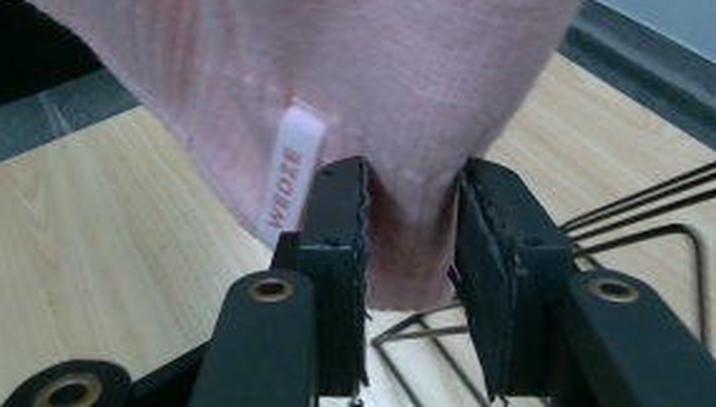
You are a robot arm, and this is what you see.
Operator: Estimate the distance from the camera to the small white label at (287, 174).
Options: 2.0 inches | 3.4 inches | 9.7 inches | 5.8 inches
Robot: 5.8 inches
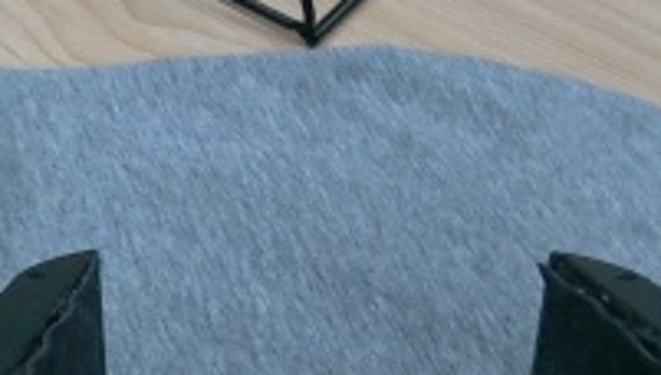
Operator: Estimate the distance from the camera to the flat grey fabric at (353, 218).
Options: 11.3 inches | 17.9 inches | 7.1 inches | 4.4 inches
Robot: 7.1 inches
